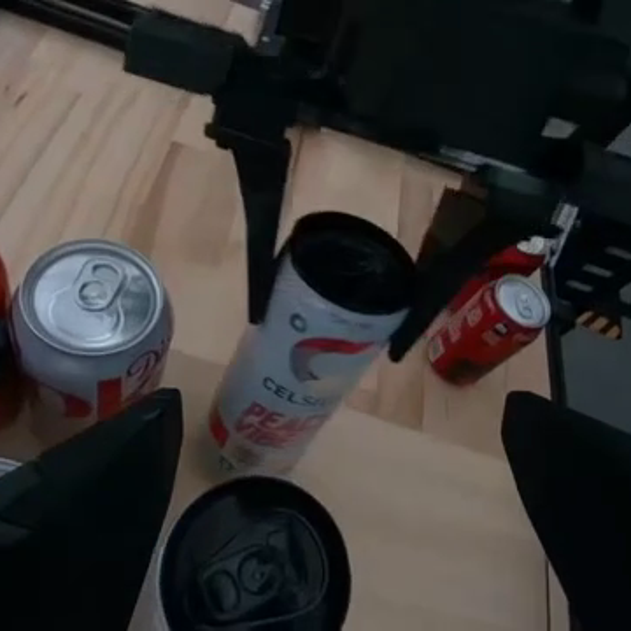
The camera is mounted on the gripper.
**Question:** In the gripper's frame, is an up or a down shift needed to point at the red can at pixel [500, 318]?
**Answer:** Down.

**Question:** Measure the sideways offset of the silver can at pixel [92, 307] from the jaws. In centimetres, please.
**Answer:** Left 9cm.

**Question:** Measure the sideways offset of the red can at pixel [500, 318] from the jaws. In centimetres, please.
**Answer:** Right 16cm.

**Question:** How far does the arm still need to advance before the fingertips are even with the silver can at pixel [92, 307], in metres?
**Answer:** Roughly 0.11m.

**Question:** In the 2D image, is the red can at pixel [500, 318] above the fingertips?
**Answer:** Yes.

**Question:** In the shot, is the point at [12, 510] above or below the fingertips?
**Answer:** Below.

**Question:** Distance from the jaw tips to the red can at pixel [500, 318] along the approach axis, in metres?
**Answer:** Roughly 0.37m.

